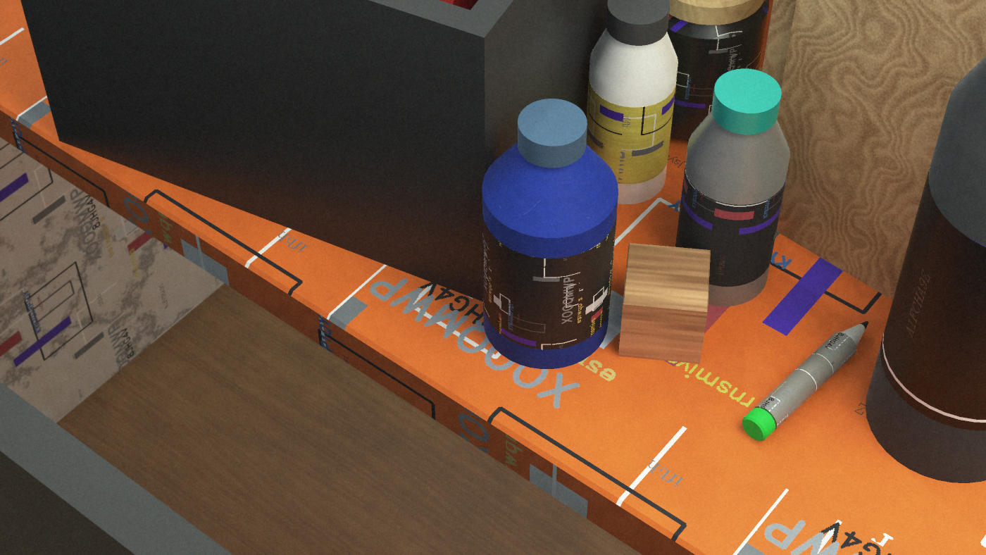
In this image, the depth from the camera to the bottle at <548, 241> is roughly 715 millimeters.
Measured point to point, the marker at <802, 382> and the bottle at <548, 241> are 143 millimeters apart.
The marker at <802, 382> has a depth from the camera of 760 millimeters.
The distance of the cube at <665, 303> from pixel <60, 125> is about 346 millimeters.
